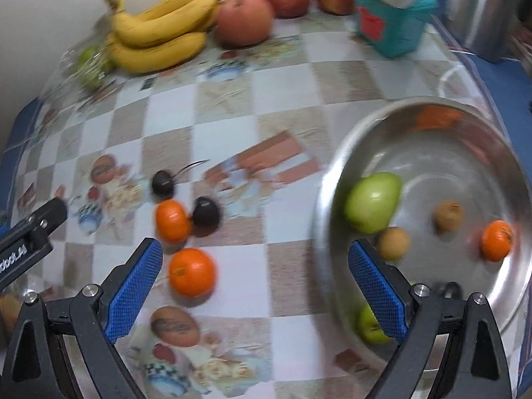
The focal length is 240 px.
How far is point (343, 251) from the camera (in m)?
0.164
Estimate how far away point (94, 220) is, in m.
0.236
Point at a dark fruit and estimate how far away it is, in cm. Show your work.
Position in the image: (206, 213)
Edge pixels: (206, 197), (206, 227)
Apparent size = 227 − 197 = 30 px
Real size ≈ 2.5 cm
Depth = focal length × real size ÷ apparent size = 240 × 2.5 ÷ 30 = 20.0 cm
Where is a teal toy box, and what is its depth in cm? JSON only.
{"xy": [393, 30], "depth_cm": 18.9}
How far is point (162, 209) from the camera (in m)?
0.184
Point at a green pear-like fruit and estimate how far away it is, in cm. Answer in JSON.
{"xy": [372, 201], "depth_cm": 14.8}
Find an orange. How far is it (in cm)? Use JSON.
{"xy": [191, 267], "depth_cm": 16.2}
